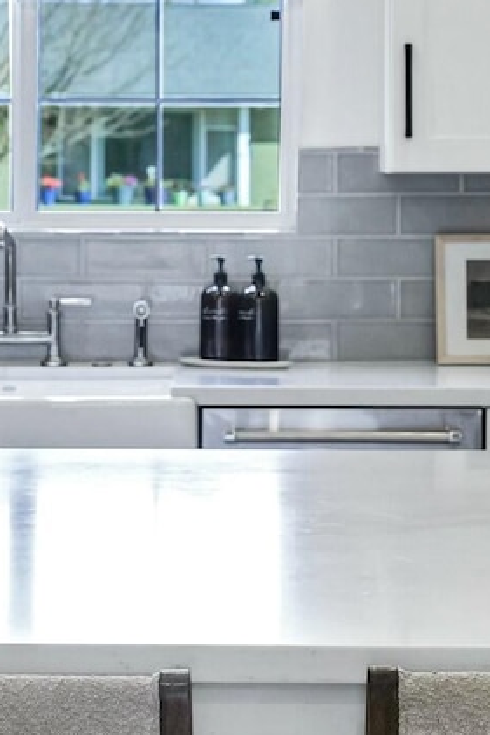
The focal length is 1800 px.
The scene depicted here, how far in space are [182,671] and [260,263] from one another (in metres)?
2.80

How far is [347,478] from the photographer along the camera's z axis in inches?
108

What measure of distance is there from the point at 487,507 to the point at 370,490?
20cm

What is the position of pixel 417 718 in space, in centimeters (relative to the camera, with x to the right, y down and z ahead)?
(16, 33, 173)

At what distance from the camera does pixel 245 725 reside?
71.9 inches

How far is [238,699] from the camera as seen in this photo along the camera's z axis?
1.82 meters

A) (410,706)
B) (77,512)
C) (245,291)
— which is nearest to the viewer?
(410,706)

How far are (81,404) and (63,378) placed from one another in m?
0.51

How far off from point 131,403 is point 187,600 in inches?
77.4

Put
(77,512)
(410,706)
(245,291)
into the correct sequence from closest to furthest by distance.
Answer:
(410,706)
(77,512)
(245,291)

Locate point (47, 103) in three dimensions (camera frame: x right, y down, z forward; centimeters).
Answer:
(-52, -70, 472)

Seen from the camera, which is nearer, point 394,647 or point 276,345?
point 394,647

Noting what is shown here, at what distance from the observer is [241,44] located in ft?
15.3

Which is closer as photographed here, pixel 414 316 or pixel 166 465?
pixel 166 465

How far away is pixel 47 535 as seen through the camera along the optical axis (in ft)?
7.54

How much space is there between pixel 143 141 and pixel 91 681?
3.15 metres

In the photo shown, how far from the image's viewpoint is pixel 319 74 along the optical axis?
455 centimetres

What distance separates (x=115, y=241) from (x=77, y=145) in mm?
321

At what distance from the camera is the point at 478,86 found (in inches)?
162

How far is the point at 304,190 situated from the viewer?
4.57 metres

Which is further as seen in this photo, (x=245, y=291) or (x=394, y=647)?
(x=245, y=291)

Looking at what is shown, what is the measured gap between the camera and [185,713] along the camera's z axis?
1735 millimetres

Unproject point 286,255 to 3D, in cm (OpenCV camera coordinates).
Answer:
(11, -29, 460)
